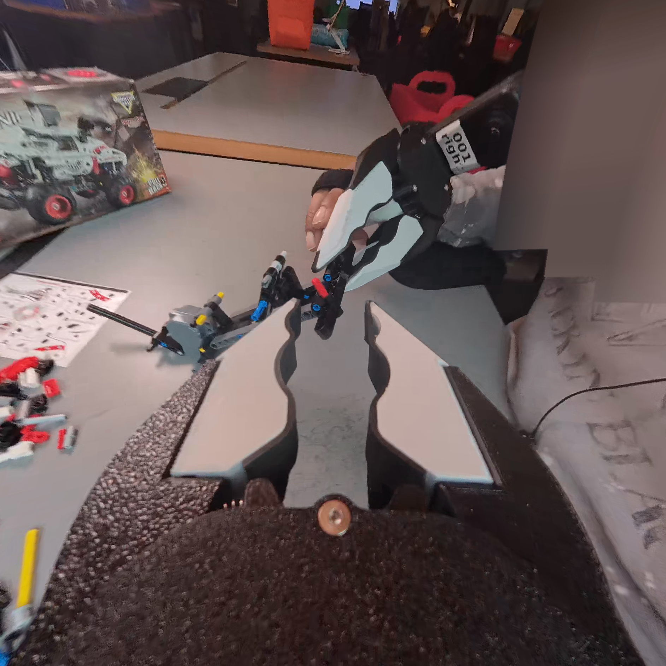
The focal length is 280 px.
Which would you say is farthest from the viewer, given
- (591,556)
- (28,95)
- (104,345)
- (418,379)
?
(28,95)

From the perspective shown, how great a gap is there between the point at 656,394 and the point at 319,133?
0.744 metres

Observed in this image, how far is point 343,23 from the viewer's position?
285.7 cm

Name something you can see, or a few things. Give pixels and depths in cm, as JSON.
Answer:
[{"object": "box", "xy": [67, 148], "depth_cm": 35.2}]

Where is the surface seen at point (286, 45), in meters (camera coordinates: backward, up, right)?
(-2.069, 2.075, -0.337)

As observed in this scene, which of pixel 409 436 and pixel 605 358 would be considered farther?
pixel 605 358

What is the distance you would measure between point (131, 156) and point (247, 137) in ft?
0.904

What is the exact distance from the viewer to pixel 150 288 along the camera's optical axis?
33.4cm

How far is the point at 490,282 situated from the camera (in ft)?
1.318

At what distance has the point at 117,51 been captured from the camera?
7.519 feet

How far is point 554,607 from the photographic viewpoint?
4.1cm

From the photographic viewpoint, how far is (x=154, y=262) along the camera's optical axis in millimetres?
363

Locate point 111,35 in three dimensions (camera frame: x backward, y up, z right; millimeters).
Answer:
(-2227, 2303, -1719)

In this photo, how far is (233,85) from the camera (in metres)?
0.902

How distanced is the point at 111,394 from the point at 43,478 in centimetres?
6.7

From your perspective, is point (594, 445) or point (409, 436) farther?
point (594, 445)

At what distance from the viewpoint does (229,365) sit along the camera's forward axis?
93 millimetres

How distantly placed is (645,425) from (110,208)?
2.067 feet
